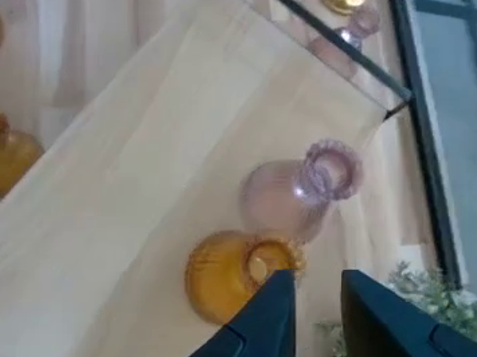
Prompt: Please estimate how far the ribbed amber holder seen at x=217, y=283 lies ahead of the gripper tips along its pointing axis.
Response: Projected onto the approach axis, the distance from the fingertips to the ribbed amber holder seen at x=217, y=283 comes to 16.1 cm.

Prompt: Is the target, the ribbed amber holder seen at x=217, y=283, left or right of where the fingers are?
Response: Measured against the claw, the ribbed amber holder seen at x=217, y=283 lies left.

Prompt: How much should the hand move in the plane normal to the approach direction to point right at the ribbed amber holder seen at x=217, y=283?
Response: The in-plane displacement from the gripper axis to the ribbed amber holder seen at x=217, y=283 amounts to 5.7 cm to the left and 8.4 cm down.

